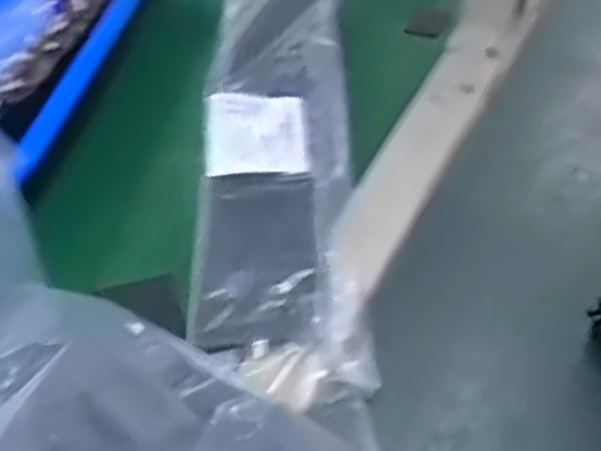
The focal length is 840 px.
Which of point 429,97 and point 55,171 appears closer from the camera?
point 429,97

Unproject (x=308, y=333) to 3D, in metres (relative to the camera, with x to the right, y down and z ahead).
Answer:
(0.004, 0.055, 0.430)

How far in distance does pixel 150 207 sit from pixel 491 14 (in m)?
0.287

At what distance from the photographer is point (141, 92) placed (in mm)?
670

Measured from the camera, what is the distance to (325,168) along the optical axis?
0.511 meters

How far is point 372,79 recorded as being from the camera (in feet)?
2.148

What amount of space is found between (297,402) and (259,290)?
6.8 centimetres

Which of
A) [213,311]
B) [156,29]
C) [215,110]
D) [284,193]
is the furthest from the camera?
[156,29]

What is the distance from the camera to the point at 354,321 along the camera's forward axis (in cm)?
43.6

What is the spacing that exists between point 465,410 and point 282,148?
0.663 ft

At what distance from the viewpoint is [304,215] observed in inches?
19.02

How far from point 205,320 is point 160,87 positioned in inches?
11.07

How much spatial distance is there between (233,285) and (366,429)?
11.3 cm

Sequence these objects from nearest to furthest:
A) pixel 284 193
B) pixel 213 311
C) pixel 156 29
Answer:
pixel 213 311
pixel 284 193
pixel 156 29

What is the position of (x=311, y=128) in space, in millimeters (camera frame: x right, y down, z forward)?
(7, -62, 539)

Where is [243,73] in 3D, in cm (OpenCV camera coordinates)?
(-3.9, -10.5, 58.1)

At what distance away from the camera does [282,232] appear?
478 mm

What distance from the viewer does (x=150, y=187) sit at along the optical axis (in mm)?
551

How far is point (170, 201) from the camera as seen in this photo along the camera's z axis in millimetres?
520

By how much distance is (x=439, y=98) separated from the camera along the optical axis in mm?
572

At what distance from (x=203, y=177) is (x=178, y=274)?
6.3 cm

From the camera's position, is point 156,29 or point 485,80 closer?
point 485,80

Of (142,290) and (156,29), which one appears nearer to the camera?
(142,290)
